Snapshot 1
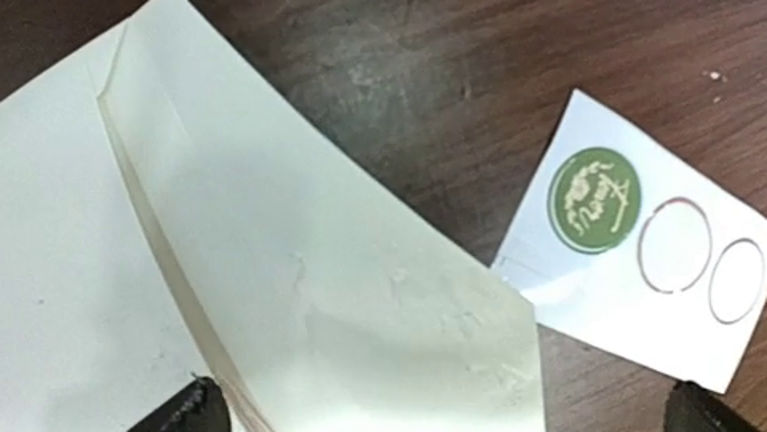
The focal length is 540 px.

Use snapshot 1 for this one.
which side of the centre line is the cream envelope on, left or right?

left

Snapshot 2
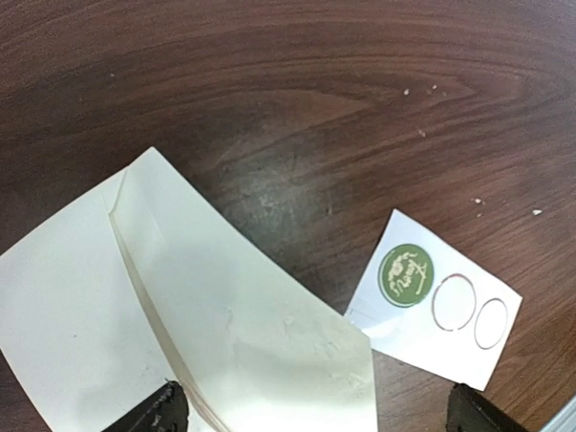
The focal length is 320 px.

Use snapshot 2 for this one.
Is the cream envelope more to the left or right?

left

